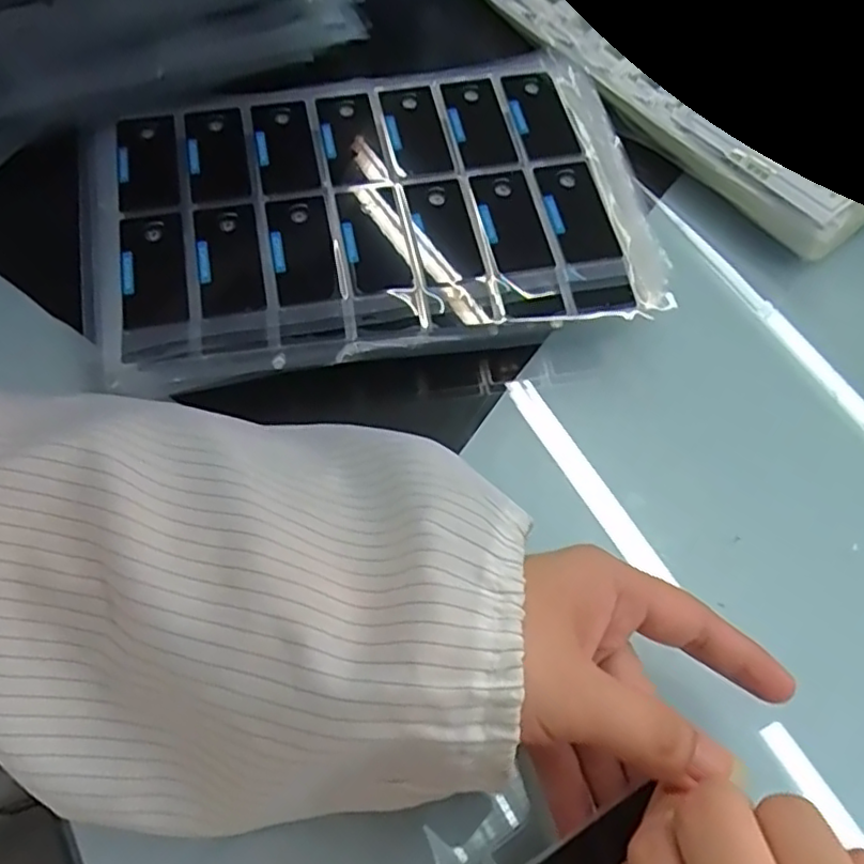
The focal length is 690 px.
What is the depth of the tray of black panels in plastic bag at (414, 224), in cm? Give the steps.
Opposite edges: (83, 261), (634, 180)
True size ≈ 26.5 cm
Size in pixels = sqrt((634 - 83)^2 + (261 - 180)^2) = 557 px
Depth = focal length * true size / size in pixels = 690 * 26.5 / 557 = 32.8 cm
